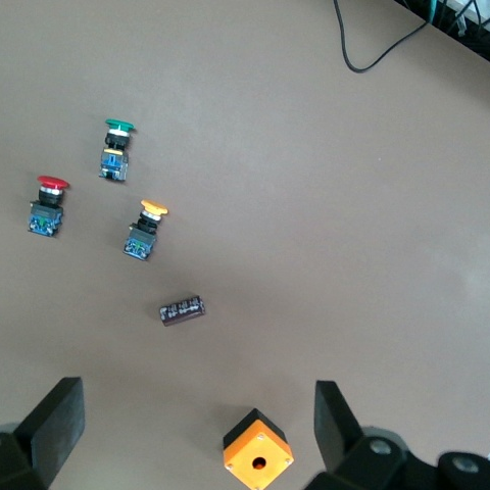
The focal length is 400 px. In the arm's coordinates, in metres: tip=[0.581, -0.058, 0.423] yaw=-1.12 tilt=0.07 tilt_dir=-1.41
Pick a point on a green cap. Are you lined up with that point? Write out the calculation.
Green cap: at (116, 125)
Going straight down, the gripper lands at: (200, 248)
Error right in the picture ≈ -0.106 m
Error up in the picture ≈ 0.173 m
Picture right, in the arm's axes = (cos(yaw), sin(yaw)) = (cos(-1.12), sin(-1.12)) = (0.436, -0.900)
Picture up, in the arm's axes = (-sin(yaw), cos(yaw)) = (0.900, 0.436)
Move = error right × picture right + error up × picture up = -0.106 × (0.436, -0.900) + 0.173 × (0.900, 0.436) = (0.109, 0.171) m
Target = tip + move = (0.581, -0.058) + (0.109, 0.171) = (0.690, 0.113) m
Length of the move = √(0.109² + 0.171²) = 0.203 m
Lined up (within 0.02 m)? 0.203 ≥ 0.02, so no
